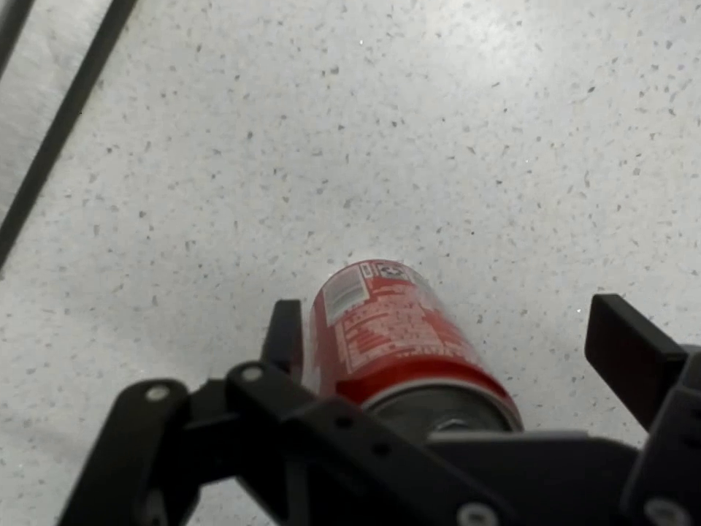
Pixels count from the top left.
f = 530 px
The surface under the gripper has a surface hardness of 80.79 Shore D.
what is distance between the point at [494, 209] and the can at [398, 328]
I get 9.4 cm.

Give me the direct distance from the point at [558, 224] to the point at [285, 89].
Estimated: 12.9 cm.

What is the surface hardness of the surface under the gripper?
80.79 Shore D

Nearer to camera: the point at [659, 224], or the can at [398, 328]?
Looks like the can at [398, 328].

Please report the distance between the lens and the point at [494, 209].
It's roughly 22.8 cm from the lens.

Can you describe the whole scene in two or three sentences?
A black gripper reaches in from the bottom of the view, with a red drinks can between its fingers. The can rests on a pale surface scattered with small grey flecks. A dark strip runs diagonally across the top left corner, beside a greyish area.

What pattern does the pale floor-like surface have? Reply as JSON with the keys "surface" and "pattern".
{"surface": "pale floor-like surface", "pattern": "speckled"}

